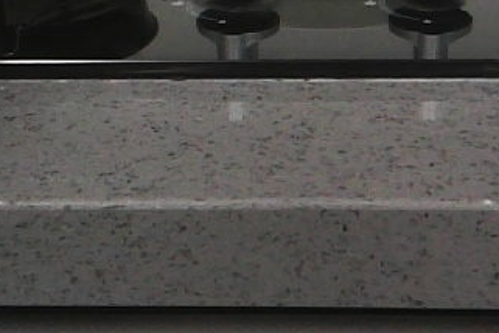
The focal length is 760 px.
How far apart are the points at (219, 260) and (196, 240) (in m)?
0.010
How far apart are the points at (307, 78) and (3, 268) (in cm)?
13.2
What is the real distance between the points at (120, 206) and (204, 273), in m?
0.034
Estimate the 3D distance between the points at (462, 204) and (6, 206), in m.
0.139
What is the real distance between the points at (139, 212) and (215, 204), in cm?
2.3
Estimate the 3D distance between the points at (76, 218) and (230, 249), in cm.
4.8
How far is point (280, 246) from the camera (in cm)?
23.8
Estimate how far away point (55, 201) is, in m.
0.234
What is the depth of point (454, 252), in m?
0.237
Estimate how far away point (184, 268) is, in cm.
24.2
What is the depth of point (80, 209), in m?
0.234
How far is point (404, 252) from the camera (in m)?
0.238
